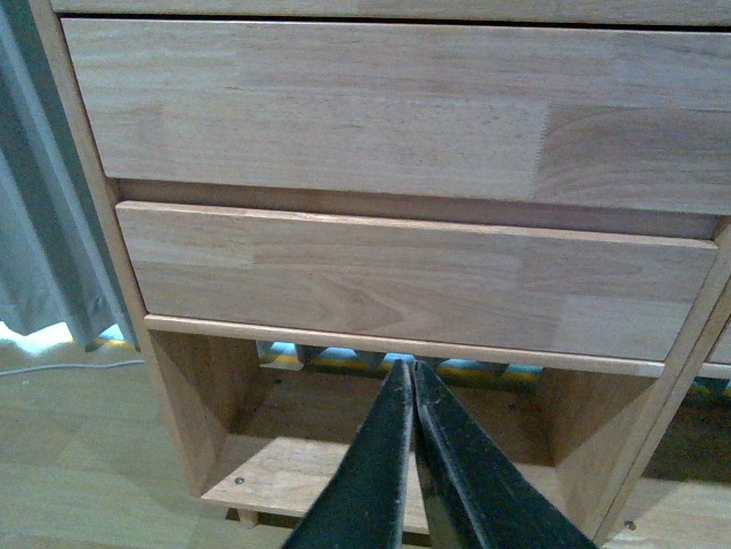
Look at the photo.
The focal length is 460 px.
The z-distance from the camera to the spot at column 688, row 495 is 72.0 cm.
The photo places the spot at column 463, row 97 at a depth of 34.1 cm.
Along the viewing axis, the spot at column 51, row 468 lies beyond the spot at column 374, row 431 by 80.3 cm.
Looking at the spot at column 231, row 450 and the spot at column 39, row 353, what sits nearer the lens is the spot at column 231, row 450.
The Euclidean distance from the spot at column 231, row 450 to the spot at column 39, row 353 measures 74.3 cm.
